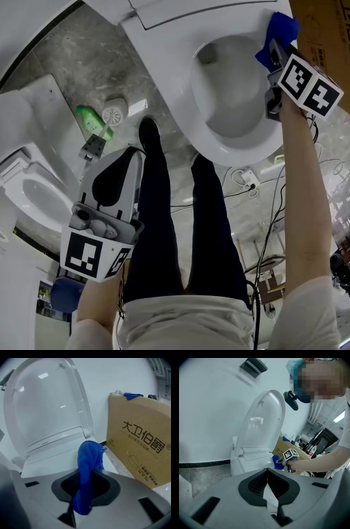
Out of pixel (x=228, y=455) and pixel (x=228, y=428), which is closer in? Pixel (x=228, y=428), I think.
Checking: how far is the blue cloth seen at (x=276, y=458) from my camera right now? That's 451 mm.
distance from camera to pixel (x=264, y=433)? It's roughly 425 mm from the lens.
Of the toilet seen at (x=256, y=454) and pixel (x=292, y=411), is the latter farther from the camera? yes
